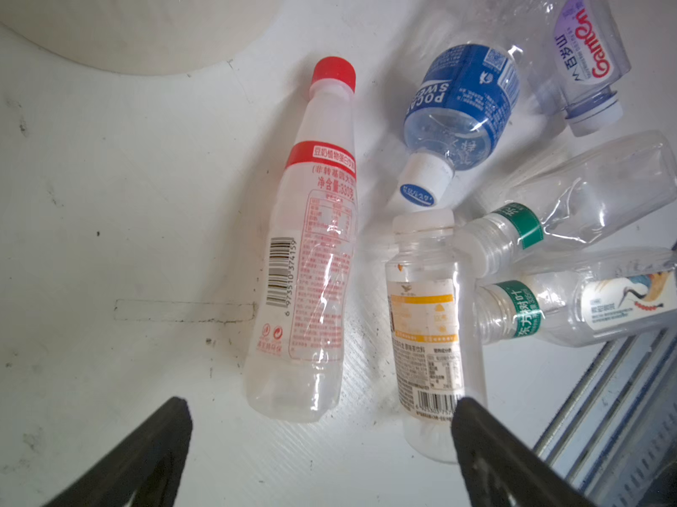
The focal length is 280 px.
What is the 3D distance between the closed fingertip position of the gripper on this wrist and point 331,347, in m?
0.056

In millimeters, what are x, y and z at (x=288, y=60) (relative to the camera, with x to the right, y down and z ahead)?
(-36, -127, 198)

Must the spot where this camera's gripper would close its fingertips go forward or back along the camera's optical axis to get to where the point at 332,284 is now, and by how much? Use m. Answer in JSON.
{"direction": "forward", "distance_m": 0.060}

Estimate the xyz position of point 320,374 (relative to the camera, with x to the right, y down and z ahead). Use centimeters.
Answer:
(-1.0, 5.8, 14.5)

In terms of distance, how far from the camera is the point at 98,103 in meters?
0.164

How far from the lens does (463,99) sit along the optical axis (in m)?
0.173

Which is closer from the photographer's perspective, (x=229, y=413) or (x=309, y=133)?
(x=309, y=133)

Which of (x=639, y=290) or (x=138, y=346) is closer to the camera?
(x=138, y=346)

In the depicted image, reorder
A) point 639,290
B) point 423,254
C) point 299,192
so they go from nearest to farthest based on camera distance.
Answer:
point 299,192 → point 423,254 → point 639,290

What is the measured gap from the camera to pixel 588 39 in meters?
0.218

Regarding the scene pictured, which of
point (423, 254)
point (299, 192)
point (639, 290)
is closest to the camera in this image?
point (299, 192)

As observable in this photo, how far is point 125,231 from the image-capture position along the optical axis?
16.9cm

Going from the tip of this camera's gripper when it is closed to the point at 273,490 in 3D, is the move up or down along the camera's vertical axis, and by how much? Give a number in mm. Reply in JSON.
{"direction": "down", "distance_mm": 106}

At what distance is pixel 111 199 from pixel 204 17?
11.1cm

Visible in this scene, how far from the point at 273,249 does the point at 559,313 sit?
0.203 m

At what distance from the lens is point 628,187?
21.6 centimetres

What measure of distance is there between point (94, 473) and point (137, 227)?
14.6cm

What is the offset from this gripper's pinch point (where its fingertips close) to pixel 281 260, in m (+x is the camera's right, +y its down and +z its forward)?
(-0.024, -0.047, 0.055)

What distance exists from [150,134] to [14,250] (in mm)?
99

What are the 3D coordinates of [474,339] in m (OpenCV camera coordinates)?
(0.084, 0.050, 0.181)

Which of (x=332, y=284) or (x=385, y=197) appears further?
(x=385, y=197)

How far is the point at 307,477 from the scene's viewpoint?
0.670 ft

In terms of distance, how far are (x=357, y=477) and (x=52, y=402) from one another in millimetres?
208

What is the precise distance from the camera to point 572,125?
257 millimetres

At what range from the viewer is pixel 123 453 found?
0.065 meters

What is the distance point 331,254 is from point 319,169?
1.78 inches

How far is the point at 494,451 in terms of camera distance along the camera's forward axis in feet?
0.246
